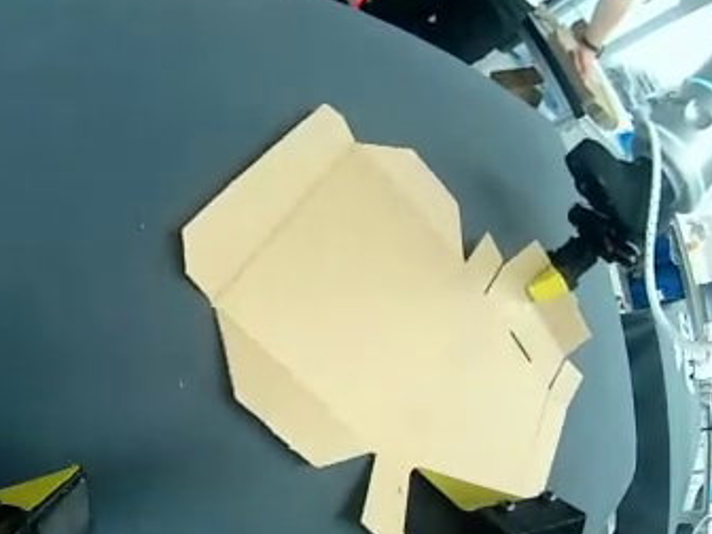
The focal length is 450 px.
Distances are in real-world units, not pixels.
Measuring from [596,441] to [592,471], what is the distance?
4.4 cm

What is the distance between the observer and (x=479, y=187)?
47.7 centimetres

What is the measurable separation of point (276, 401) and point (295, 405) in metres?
0.01

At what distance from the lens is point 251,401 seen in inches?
8.80

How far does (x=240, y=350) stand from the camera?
23.1 centimetres

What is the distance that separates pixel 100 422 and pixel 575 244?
1.447 ft

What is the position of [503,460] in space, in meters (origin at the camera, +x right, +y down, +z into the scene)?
(0.142, 0.167, 0.364)

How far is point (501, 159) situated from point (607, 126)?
1.13 meters

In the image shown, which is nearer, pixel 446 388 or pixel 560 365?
pixel 446 388

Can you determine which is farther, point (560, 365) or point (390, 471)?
point (560, 365)

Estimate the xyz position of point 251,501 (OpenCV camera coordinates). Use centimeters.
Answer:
(-5.1, 12.3, 20.7)

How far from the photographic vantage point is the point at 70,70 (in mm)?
216

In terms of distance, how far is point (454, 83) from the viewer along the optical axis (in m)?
0.54

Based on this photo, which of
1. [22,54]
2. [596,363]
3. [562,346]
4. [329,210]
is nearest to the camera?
[22,54]

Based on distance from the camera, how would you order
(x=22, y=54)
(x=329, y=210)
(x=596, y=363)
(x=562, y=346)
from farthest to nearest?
(x=596, y=363), (x=562, y=346), (x=329, y=210), (x=22, y=54)

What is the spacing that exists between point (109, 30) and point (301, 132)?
6.22 inches

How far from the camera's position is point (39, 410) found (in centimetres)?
15.4

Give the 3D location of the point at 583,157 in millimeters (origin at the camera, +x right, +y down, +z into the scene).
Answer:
(227, -109, 388)

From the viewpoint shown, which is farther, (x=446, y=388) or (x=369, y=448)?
(x=446, y=388)

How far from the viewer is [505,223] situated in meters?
0.49

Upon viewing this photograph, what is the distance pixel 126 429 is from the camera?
0.584 feet

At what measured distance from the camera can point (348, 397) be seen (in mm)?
269

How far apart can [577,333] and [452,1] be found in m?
1.04
